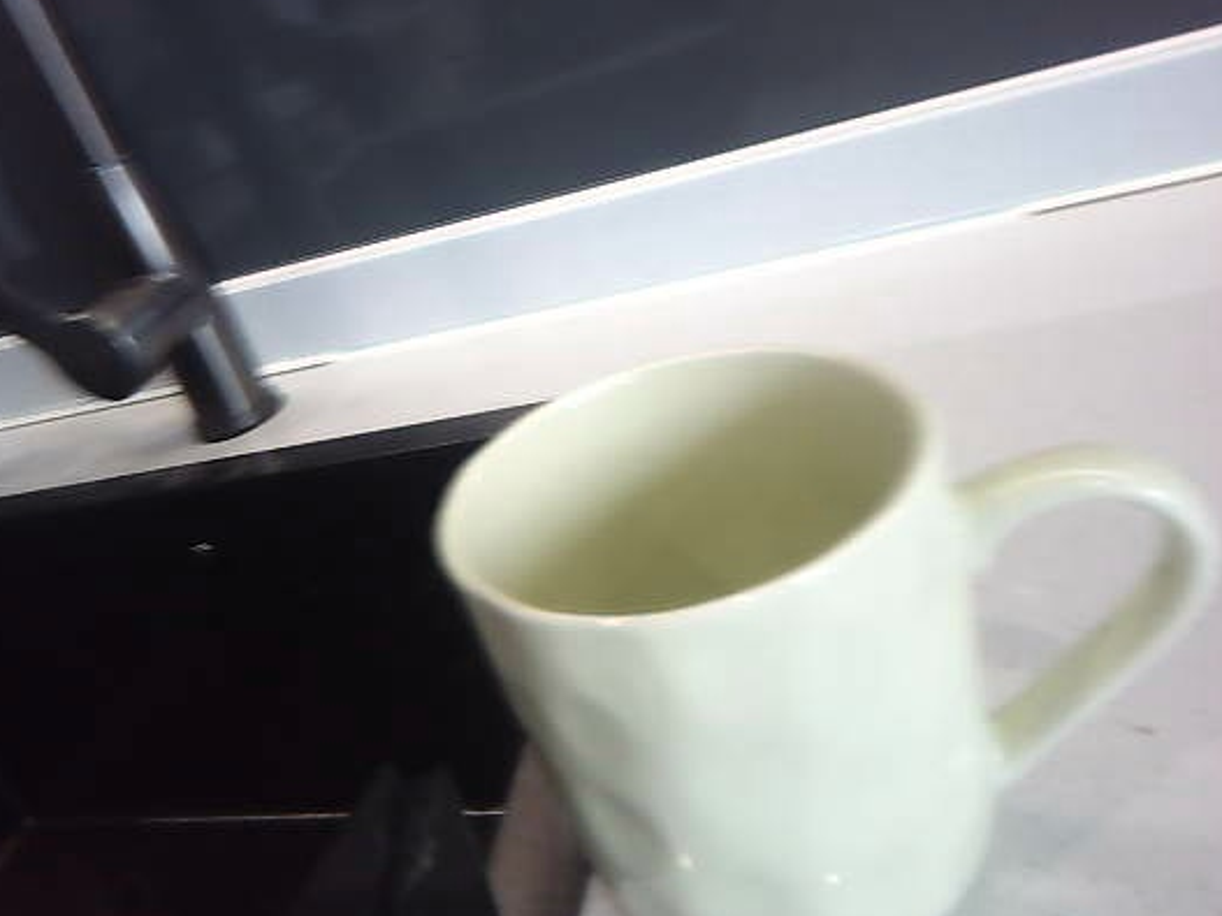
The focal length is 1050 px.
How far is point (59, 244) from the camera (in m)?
0.609
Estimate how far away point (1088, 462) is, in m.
0.172
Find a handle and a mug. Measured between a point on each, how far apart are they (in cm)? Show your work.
Handle: at (1016, 490), depth ~ 17.4 cm
Mug: at (713, 560), depth ~ 22.5 cm
Gap across the image ~ 4.5 cm
Depth gap = 22.5 - 17.4 = 5.1 cm
Distance = sqrt(gap across the image**2 + depth gap**2) = sqrt(4.5**2 + 5.1**2) = 6.8 cm
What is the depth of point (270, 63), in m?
0.536
